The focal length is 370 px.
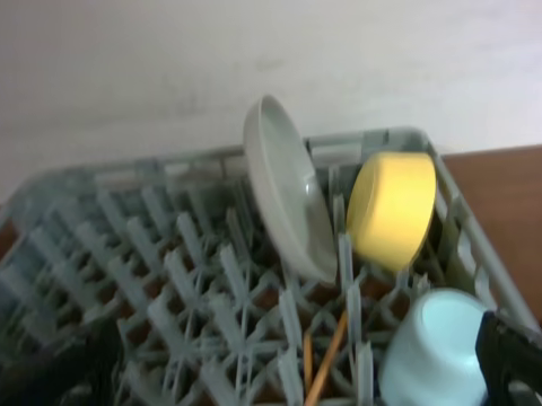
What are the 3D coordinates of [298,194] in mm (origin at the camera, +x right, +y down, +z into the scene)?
(31, -9, 401)

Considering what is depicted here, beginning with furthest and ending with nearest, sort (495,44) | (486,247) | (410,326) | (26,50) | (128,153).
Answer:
(128,153) > (26,50) > (495,44) > (486,247) > (410,326)

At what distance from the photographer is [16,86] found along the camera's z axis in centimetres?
51.3

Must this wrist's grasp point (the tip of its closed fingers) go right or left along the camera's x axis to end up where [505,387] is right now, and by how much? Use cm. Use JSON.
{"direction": "right", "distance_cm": 4.7}

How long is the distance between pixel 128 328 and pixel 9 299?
142mm

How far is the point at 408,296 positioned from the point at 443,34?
12.70 inches

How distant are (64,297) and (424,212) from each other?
40.0 centimetres

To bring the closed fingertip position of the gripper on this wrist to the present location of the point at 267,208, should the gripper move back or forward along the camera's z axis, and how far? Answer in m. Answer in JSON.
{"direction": "forward", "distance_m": 0.185}

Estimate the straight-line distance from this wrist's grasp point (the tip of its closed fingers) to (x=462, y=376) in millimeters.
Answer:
173

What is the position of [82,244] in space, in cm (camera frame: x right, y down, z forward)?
(-23.5, 5.2, 48.0)

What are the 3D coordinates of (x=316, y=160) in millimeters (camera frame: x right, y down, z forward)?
(59, -54, 465)

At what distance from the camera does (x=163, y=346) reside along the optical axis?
0.36 meters

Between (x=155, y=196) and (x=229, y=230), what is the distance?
0.11m

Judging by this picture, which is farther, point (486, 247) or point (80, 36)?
point (80, 36)

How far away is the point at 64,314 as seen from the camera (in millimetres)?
409

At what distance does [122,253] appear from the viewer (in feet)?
1.53

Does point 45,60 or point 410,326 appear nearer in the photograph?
point 410,326

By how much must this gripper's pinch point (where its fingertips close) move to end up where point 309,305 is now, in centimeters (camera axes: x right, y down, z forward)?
(3.2, 6.7, 26.6)

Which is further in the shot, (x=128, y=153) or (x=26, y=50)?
(x=128, y=153)

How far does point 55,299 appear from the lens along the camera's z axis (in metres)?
0.43

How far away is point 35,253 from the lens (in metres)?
0.46

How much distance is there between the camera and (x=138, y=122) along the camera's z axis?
0.54 metres

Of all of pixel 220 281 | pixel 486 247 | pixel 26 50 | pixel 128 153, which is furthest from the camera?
pixel 128 153

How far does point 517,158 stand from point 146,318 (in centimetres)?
53.5

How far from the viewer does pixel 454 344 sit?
8.48 inches

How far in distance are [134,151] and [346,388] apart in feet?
1.45

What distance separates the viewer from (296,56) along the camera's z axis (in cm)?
46.5
